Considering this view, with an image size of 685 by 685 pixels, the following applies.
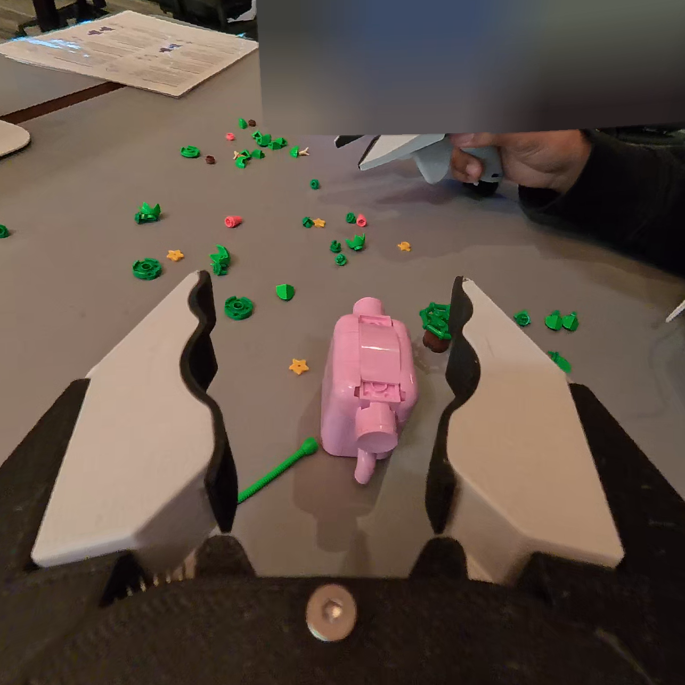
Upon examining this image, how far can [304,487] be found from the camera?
186 millimetres

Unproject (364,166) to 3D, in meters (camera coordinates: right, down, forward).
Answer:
(0.015, -0.129, 0.305)

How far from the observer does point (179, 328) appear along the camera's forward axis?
0.104 m

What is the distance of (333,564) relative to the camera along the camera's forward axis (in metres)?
0.168

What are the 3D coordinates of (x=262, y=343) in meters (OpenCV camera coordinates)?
(-0.044, 0.000, 0.236)

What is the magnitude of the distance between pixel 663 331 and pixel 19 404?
387 millimetres

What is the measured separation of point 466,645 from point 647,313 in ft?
1.131

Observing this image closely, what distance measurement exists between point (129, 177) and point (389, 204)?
21.0 cm

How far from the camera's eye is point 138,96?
1.406 ft

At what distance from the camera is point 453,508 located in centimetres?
7.4

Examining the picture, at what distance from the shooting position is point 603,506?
0.224 ft

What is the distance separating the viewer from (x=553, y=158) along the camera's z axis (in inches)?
13.42

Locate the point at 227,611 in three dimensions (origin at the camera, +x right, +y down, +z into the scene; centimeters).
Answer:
(-1.4, 3.1, 5.2)

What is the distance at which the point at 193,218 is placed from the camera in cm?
30.2

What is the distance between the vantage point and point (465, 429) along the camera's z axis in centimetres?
8.0
